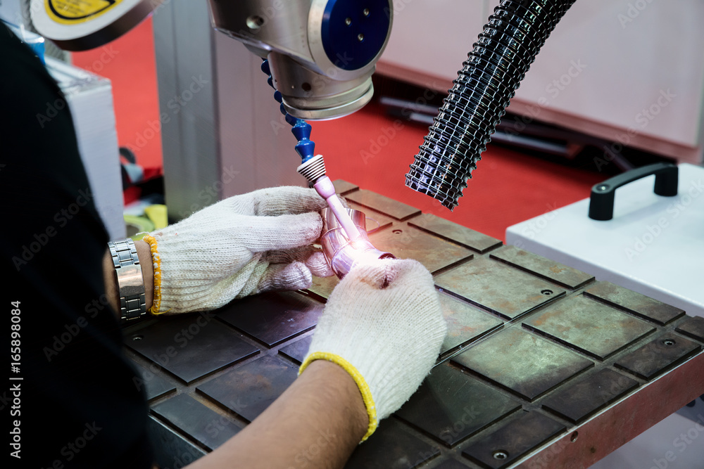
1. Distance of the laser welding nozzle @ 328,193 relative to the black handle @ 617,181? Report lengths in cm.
45.0 cm
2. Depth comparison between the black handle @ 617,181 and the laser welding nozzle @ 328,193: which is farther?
the black handle
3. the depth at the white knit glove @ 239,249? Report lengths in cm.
103.7 cm
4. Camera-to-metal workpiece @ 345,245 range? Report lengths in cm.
101.0 cm
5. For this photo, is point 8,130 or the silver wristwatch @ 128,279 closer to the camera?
point 8,130
